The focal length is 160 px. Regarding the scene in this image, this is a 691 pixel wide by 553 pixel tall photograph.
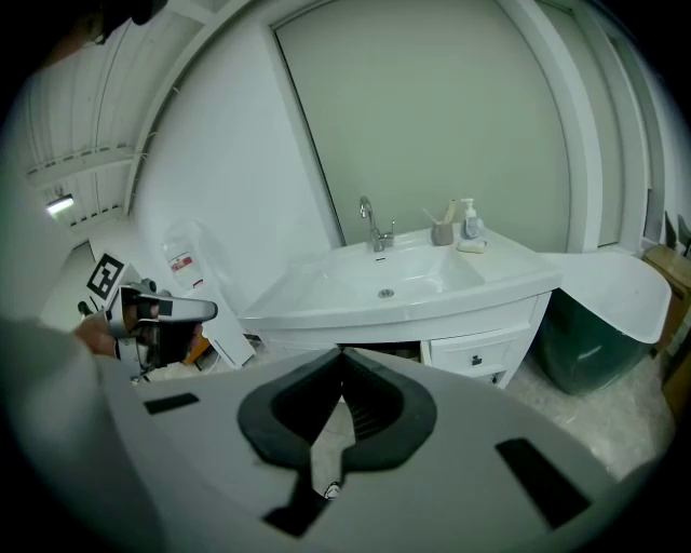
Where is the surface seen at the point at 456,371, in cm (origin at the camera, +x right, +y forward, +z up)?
(35.3, 41.1, -32.1)

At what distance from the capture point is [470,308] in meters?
0.311

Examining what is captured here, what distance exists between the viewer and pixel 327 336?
0.481 meters

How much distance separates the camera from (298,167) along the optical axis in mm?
729

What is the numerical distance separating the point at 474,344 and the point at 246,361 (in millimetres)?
1830

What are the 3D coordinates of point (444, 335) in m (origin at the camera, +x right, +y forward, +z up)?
(0.260, 0.373, -0.171)

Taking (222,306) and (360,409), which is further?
(222,306)

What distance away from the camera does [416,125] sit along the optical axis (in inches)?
24.30

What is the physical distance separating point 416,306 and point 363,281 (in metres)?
0.404

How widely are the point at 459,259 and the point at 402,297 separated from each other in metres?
0.257

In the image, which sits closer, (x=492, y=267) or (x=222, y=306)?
(x=492, y=267)

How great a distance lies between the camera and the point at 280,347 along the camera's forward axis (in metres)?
0.598

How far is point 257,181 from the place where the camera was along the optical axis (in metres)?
0.815

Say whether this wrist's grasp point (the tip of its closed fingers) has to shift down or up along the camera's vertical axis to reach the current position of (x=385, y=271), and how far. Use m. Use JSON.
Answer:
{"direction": "up", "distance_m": 0.048}

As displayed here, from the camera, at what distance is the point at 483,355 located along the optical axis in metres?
0.358

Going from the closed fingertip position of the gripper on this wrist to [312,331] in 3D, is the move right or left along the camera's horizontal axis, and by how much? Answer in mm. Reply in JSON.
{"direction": "left", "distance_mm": 95}

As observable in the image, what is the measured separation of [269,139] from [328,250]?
69.8 centimetres

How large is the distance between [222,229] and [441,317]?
142.2cm

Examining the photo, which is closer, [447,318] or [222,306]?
[447,318]

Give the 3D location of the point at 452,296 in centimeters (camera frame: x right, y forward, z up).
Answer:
(23.5, 31.6, -5.7)

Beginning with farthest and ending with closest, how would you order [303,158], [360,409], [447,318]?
[303,158]
[447,318]
[360,409]

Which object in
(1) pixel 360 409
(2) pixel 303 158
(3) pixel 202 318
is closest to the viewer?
(1) pixel 360 409

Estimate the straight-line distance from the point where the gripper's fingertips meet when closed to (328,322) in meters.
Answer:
0.325

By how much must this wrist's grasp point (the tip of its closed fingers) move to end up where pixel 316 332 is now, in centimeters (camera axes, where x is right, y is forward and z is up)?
(-8.1, 37.8, -14.0)

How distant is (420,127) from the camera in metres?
0.616

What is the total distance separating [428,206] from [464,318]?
65.5cm

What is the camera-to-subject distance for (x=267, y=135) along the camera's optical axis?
0.681 metres
